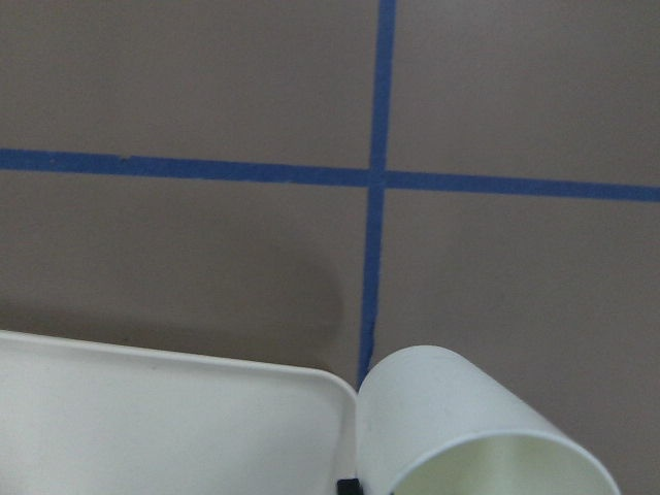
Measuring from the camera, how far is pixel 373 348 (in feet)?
0.92

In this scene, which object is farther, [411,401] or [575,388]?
[575,388]

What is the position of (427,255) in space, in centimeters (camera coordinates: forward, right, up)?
(28.3, 5.7, -0.3)

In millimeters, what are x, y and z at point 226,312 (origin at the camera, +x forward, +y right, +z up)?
(259, -56, -34)

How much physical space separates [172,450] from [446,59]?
10.41 inches

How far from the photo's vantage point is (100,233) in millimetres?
243

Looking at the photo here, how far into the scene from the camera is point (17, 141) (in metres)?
0.23

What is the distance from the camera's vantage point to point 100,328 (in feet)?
0.81

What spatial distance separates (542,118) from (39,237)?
0.950ft

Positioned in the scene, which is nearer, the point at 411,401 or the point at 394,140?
the point at 411,401

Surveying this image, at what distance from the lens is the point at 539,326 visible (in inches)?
11.89

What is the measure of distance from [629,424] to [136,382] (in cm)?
31.5

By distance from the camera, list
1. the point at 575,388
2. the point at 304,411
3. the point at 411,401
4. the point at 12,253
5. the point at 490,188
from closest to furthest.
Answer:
the point at 411,401, the point at 12,253, the point at 304,411, the point at 490,188, the point at 575,388

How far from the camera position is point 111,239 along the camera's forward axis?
24.4cm

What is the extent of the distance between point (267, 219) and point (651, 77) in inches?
10.39

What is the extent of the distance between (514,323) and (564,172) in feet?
0.33

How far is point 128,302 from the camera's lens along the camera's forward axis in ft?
0.81

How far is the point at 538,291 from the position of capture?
300 mm

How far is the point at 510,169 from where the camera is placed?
0.29 meters

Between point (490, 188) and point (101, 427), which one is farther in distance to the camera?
point (490, 188)

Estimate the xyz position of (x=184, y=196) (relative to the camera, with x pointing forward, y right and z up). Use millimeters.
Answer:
(251, -77, 28)

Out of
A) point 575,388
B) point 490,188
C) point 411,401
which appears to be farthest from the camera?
point 575,388

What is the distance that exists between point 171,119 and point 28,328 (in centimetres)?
12.7
